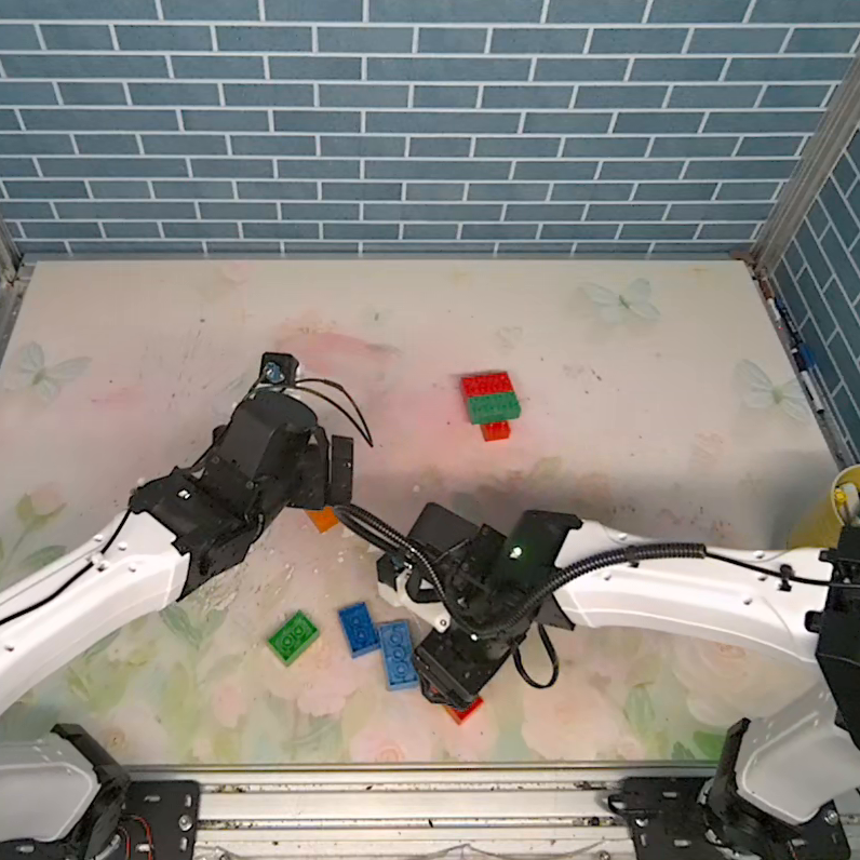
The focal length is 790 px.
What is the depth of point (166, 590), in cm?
56.0
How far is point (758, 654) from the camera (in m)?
0.493
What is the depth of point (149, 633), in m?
0.868
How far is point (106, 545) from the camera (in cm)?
53.8
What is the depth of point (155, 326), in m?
1.158
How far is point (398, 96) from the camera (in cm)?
105.3
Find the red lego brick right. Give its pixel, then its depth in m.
(489, 385), 1.039 m
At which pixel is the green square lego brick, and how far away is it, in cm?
(291, 640), 85.2 cm
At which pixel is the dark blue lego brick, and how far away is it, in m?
(361, 631), 0.856 m
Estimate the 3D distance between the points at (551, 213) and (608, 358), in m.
0.239
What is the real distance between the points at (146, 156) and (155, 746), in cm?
74.6
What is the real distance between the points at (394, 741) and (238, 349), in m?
0.549
